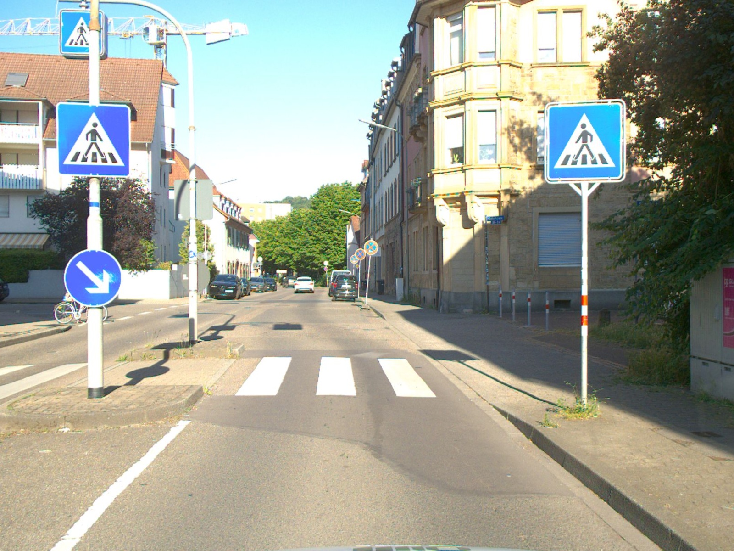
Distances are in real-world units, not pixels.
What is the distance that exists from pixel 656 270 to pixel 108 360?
9.63 metres

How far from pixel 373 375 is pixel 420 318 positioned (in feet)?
44.6

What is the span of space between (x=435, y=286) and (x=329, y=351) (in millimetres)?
16412

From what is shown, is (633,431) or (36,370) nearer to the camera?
(633,431)

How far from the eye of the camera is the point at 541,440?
7219 mm

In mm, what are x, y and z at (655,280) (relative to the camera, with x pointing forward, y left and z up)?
(9145, -3577, -62)

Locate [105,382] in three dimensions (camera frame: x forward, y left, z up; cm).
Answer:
(1058, 373, -145)

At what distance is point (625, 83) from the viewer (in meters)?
8.64

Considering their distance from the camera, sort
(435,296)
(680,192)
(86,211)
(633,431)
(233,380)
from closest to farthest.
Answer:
1. (633,431)
2. (680,192)
3. (233,380)
4. (435,296)
5. (86,211)

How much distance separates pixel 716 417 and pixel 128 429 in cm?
590

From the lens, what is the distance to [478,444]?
678 centimetres

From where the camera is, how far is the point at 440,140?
26.5 meters

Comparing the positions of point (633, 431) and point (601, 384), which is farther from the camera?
point (601, 384)

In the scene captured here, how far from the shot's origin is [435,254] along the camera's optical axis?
100ft

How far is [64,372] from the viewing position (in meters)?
12.1

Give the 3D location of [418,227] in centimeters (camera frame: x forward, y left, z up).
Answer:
(3540, -245, 216)

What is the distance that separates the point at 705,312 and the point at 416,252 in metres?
27.5

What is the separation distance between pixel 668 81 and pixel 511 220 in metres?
16.2

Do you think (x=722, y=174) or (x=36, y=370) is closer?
(x=722, y=174)

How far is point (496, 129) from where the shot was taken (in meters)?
25.5

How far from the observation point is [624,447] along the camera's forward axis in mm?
6430

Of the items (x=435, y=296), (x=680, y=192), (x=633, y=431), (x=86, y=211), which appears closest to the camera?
(x=633, y=431)

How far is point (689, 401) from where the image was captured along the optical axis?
26.8 ft
